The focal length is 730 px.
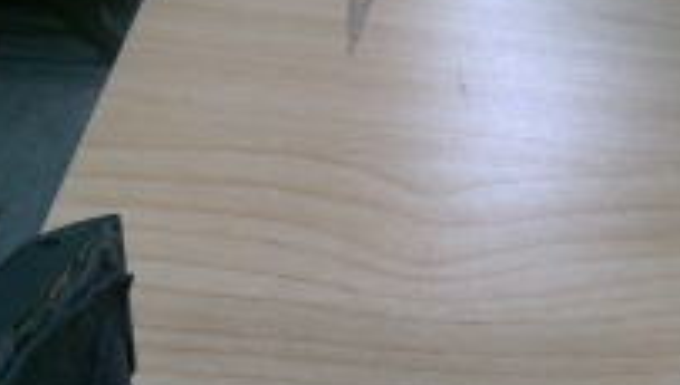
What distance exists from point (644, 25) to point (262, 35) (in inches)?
5.50

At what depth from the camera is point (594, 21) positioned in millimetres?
266

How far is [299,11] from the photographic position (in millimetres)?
252

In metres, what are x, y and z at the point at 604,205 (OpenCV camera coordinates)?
(0.069, 0.004, 0.190)

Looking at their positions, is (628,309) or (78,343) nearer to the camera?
(78,343)

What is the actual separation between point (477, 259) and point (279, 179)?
0.053 metres

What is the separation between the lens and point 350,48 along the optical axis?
237mm

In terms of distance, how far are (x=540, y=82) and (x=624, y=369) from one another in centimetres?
11.0

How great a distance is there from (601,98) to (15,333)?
7.87 inches

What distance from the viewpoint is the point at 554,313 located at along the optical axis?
0.160 meters

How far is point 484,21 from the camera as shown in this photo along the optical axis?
10.18 inches

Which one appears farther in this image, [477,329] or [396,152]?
[396,152]

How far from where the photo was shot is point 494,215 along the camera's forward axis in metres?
0.183

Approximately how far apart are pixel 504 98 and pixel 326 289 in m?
0.097

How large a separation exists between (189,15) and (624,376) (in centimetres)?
17.3

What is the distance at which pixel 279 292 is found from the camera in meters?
0.158

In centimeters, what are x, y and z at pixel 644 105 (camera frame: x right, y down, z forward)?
(9.5, -2.7, 22.8)

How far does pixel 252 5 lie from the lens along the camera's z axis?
0.252 m

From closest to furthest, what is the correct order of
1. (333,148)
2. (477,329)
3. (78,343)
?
(78,343)
(477,329)
(333,148)

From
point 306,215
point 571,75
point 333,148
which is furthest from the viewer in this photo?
point 571,75

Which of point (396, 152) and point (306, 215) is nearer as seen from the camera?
point (306, 215)

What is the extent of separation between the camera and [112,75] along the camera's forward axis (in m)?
0.213

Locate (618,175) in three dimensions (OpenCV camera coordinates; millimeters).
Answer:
(77, -4, 200)
